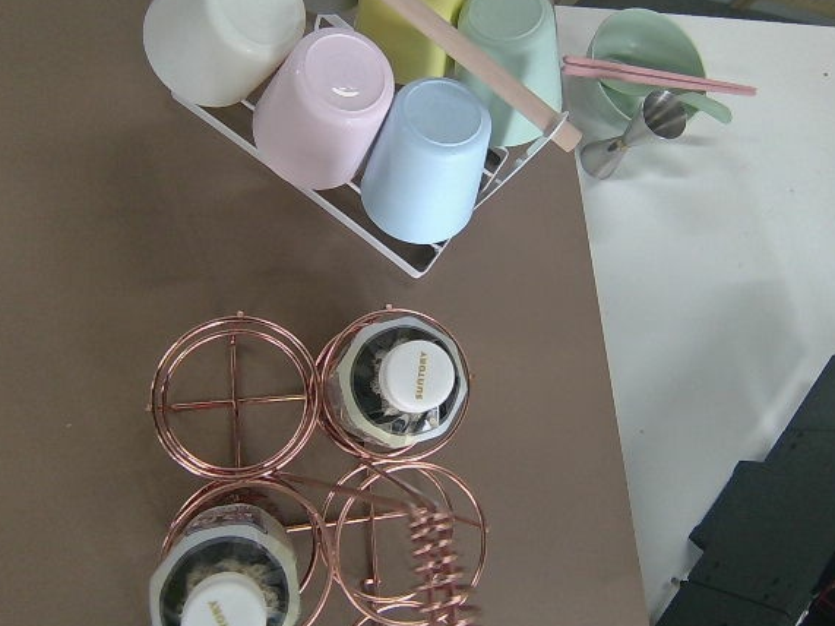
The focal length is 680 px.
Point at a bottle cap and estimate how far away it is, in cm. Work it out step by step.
Pixel: (416, 372)
Endpoints: (379, 377), (454, 377)
Apparent span = 454 - 379 = 75 px
True span ≈ 4.0 cm
Depth = focal length * true span / apparent span = 680 * 4.0 / 75 = 36.3 cm
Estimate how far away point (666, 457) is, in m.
0.666
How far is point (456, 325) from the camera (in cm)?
52.4
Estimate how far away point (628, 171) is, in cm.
71.9
